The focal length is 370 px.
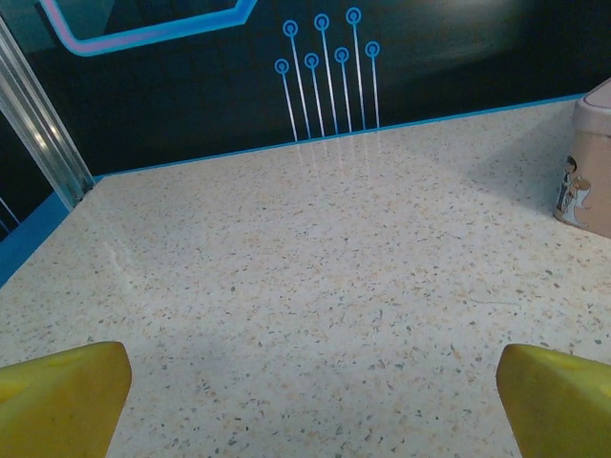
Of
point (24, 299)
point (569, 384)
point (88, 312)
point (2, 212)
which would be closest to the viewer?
point (569, 384)

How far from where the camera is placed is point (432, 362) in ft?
0.652

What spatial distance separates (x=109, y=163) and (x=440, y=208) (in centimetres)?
45.9

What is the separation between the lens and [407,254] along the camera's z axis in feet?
0.886

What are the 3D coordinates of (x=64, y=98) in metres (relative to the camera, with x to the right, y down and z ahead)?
(-0.313, -0.169, 0.477)

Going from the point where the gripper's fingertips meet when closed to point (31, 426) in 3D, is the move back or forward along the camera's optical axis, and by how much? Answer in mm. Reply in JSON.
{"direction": "back", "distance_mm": 30}

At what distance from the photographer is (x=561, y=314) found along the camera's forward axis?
0.208 metres

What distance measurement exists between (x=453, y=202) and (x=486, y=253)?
67mm

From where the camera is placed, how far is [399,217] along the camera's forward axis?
30.8 centimetres

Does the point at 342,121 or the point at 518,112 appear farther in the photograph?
the point at 342,121

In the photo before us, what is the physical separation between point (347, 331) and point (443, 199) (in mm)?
157

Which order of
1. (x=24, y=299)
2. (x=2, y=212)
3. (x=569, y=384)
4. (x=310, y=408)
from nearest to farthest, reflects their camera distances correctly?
1. (x=569, y=384)
2. (x=310, y=408)
3. (x=24, y=299)
4. (x=2, y=212)

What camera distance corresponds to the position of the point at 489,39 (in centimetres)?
44.0

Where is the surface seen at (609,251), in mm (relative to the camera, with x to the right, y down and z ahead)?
(197, 15, 238)

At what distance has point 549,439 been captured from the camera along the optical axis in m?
0.075

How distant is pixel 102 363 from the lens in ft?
0.274

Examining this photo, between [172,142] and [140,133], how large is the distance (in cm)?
4.3

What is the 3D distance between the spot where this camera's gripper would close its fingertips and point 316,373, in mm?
122

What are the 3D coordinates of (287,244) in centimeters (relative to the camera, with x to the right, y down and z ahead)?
(-1.4, 1.3, 30.5)

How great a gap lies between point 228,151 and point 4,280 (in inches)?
11.55

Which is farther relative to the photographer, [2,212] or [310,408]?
[2,212]

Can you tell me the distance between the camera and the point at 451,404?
0.179 metres

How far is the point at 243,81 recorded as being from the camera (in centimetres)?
46.6

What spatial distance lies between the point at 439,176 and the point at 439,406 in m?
0.226

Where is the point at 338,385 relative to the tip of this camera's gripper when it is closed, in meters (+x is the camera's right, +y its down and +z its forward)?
(0.016, 0.050, 0.104)

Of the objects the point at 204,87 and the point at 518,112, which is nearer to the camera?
the point at 518,112

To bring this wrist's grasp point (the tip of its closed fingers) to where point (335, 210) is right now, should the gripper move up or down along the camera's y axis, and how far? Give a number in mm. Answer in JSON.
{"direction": "up", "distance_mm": 50}
